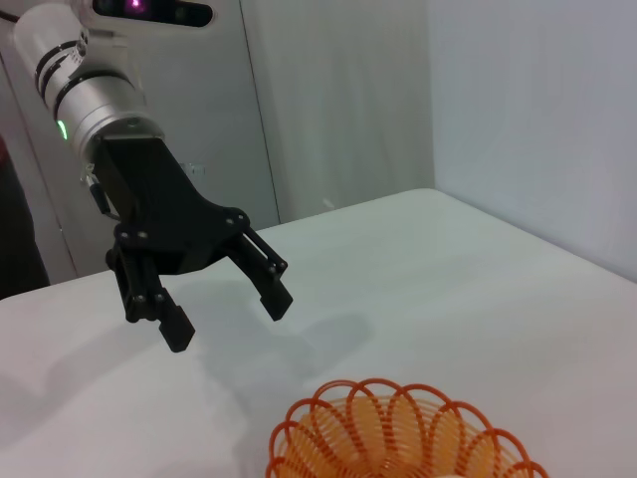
> depth from camera for the point at column 481, row 85
[a] 0.3m
[b] 0.7m
[c] 1.6m
[d] 0.2m
b
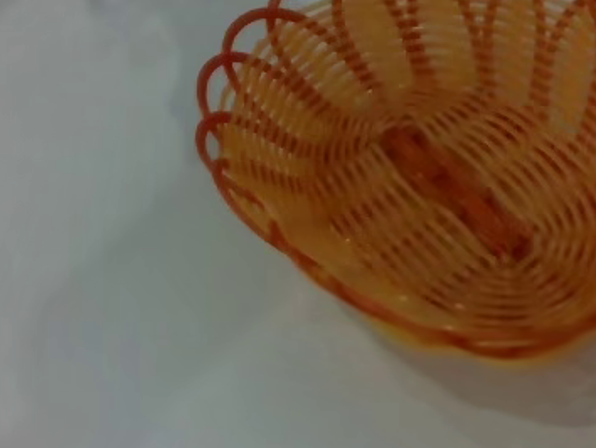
> depth from camera for the point at column 531, row 356
[a] 0.3m
[b] 2.5m
[c] 1.2m
[d] 0.6m
a
